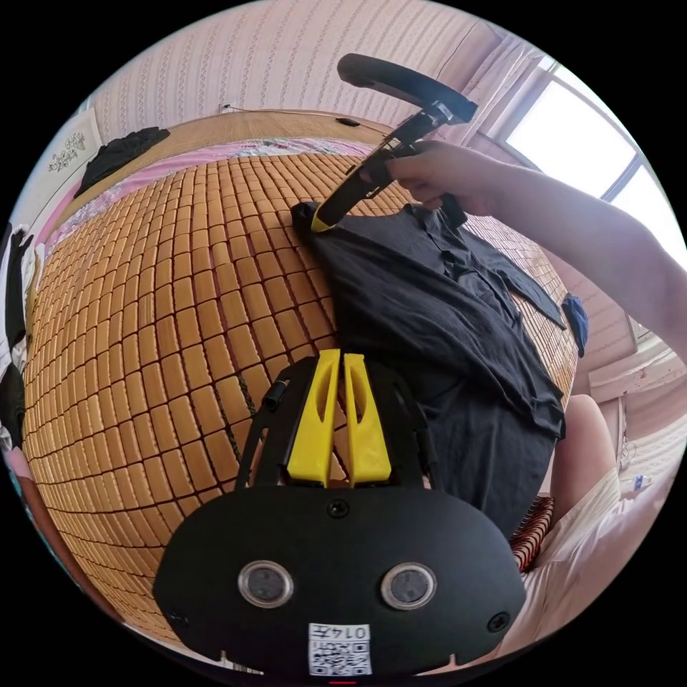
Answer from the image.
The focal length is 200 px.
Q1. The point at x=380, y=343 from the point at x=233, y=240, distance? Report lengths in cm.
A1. 19.9 centimeters

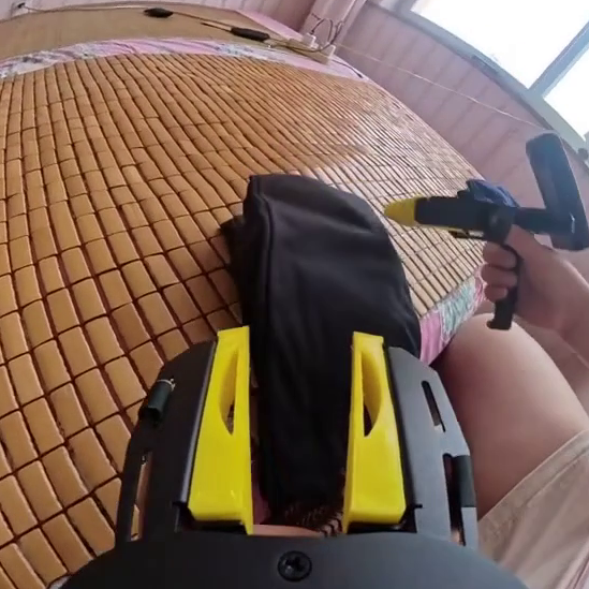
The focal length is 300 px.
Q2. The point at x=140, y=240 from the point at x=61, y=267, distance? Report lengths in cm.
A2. 7.8 centimeters

